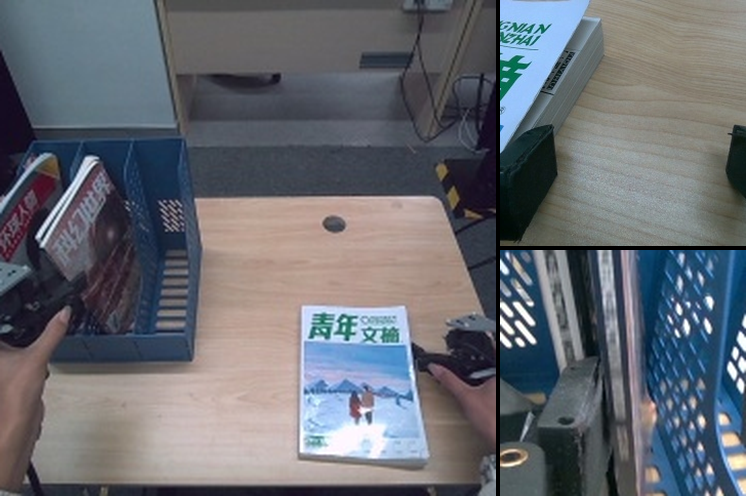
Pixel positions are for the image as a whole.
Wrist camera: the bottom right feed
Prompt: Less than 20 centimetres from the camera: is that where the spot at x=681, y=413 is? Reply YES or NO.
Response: NO.

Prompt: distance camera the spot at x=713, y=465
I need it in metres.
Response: 0.25 metres.

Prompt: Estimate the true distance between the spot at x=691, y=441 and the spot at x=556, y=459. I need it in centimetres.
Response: 22 centimetres.

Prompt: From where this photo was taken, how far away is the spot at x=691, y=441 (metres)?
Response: 0.28 metres.

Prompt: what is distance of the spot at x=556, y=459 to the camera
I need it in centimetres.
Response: 8 centimetres.

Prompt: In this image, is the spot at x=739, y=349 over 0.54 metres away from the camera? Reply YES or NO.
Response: NO.

